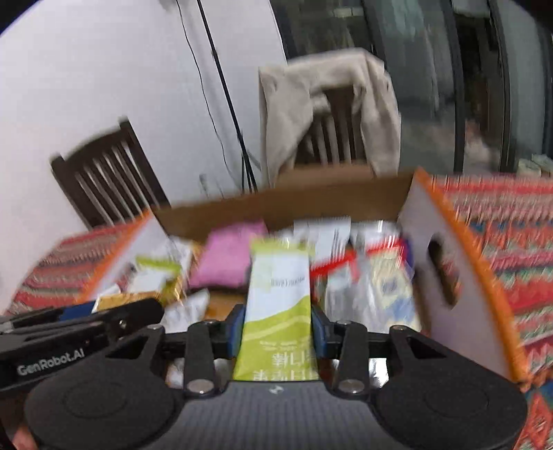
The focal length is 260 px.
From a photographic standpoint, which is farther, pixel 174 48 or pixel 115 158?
pixel 174 48

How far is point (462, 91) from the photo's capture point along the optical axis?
1160 mm

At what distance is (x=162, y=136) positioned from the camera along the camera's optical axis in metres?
1.03

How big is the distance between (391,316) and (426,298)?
0.06 m

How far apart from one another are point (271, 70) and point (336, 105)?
0.925 feet

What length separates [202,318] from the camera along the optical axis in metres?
0.21

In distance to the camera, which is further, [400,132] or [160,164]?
[160,164]

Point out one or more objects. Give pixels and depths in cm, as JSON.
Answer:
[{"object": "green-and-white snack bar packet", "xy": [278, 301], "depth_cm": 14.1}]

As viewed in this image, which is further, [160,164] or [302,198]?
[160,164]

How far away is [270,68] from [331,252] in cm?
88.5

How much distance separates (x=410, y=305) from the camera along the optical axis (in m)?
0.16

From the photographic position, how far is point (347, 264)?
20.1 cm

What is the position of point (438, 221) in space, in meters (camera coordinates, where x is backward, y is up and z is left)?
(-0.184, 0.024, -0.134)

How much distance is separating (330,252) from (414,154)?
1.82 meters

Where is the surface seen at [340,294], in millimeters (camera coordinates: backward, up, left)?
(-181, -32, -46)

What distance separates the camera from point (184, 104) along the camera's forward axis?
115.0cm

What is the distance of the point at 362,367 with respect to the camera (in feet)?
0.21

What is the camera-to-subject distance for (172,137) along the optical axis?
109.3cm
